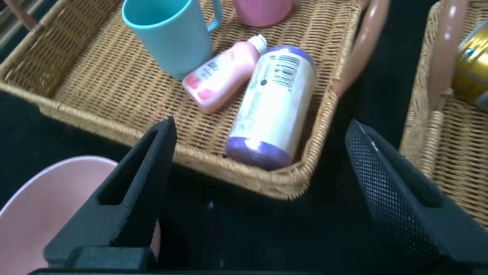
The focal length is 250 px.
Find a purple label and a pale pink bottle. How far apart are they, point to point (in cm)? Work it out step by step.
Purple label: at (275, 103), depth ≈ 22.2 cm
Pale pink bottle: at (225, 69), depth ≈ 27.8 cm
Gap across the image ≈ 6.8 cm
Depth gap = 27.8 - 22.2 = 5.6 cm
Total distance = √(gap across the image² + depth gap²) = √(6.8² + 5.6²) = 8.8 cm
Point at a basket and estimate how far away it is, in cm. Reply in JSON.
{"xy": [91, 99], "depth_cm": 34.2}
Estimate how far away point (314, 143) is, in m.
0.198
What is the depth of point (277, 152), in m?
0.211
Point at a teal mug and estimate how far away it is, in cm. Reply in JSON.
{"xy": [165, 30], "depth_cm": 23.6}
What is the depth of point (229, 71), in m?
0.277
